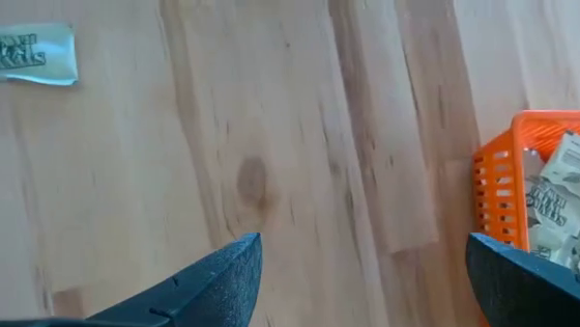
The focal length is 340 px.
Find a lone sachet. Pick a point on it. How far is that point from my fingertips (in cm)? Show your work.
Where the fingertips would meet: at (369, 246), depth ≈ 10.9 cm
Lone sachet: at (36, 54), depth ≈ 17.6 cm
Ahead = object depth - fingertip depth = 17.6 - 10.9 = 6.7 cm
Right of the fingertips ≈ -16.8 cm
Down from the fingertips ≈ -8.9 cm
Distance = √(ahead² + right² + down²) = √(6.7² + (-16.8)² + (-8.9)²) = 20.2 cm
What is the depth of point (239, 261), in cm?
8.7
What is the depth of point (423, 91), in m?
0.224
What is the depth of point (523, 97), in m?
0.239
